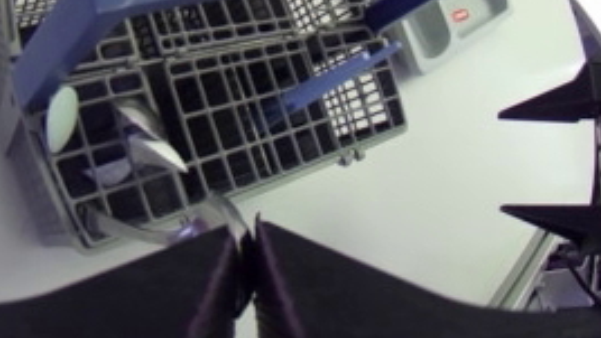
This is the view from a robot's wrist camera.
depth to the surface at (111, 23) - 131mm.
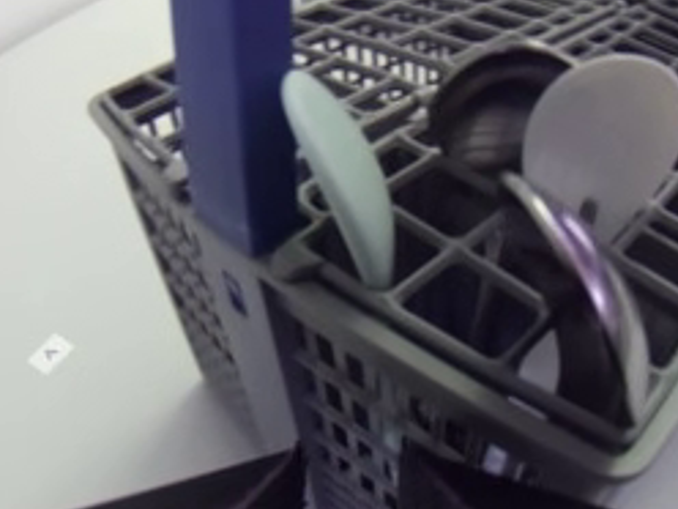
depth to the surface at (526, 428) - 79mm.
